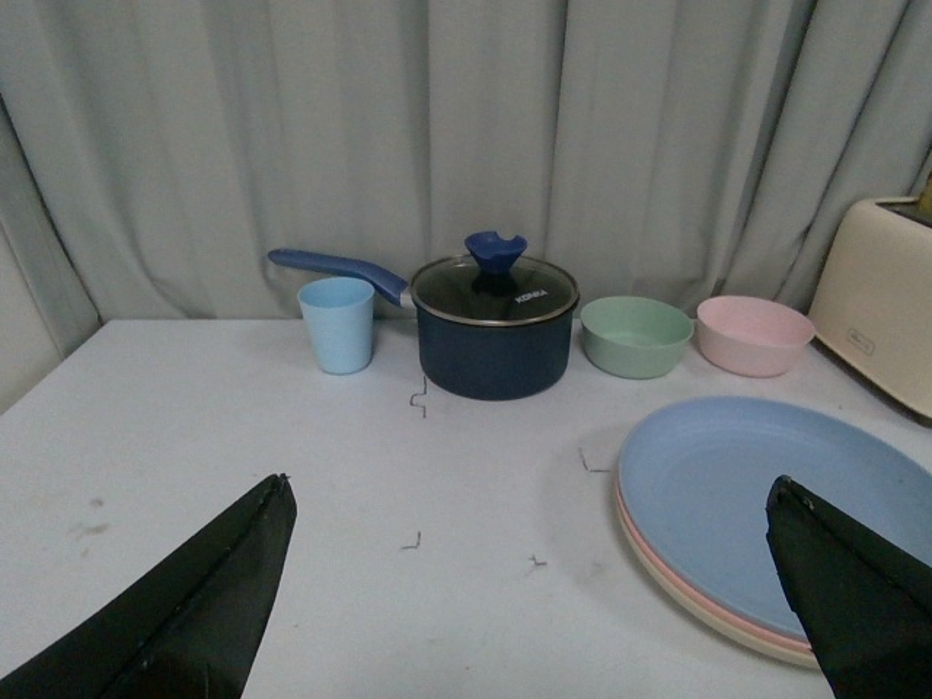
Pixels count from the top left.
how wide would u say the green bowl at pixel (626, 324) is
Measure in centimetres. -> 11.0cm.
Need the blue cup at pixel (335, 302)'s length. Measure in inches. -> 4.0in.
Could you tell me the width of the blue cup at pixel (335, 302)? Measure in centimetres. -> 6.4cm.
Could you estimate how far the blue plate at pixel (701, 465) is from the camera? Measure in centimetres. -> 46.6cm.
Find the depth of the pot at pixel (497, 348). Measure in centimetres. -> 53.2cm.
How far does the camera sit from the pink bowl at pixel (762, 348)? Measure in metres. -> 0.587m.
